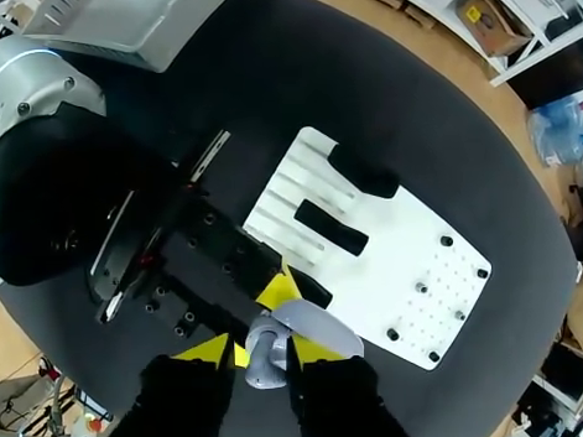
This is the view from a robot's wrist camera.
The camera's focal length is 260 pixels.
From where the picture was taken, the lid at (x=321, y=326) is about 10.4 centimetres away.
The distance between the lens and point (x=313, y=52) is 26.1 centimetres.
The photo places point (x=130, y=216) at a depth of 10.7 centimetres.
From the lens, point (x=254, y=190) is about 25.6 centimetres away.
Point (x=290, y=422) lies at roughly 25.7 centimetres from the camera.
